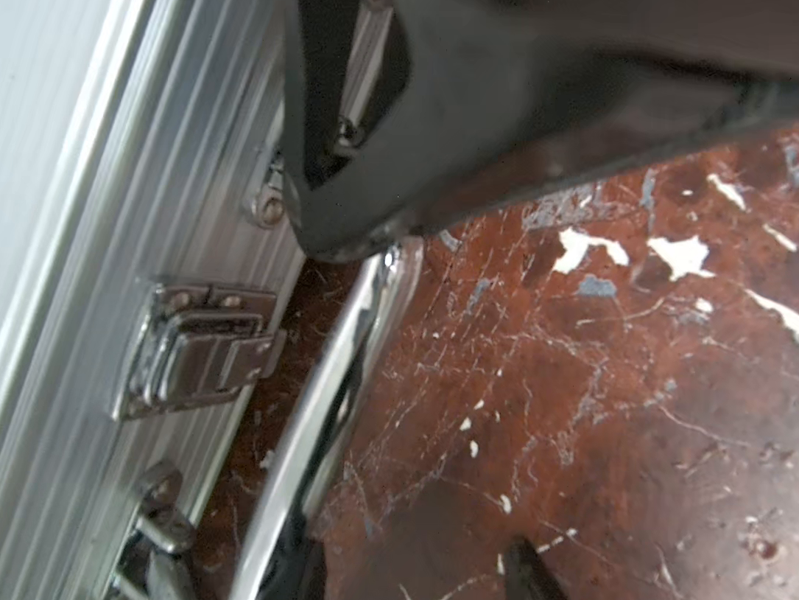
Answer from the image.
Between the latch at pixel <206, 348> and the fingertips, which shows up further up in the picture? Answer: the latch at pixel <206, 348>
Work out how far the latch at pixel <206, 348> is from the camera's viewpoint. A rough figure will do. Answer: 10 centimetres
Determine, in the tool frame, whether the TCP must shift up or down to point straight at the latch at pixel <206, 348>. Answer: up
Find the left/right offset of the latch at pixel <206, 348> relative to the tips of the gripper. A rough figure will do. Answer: left: 4 centimetres
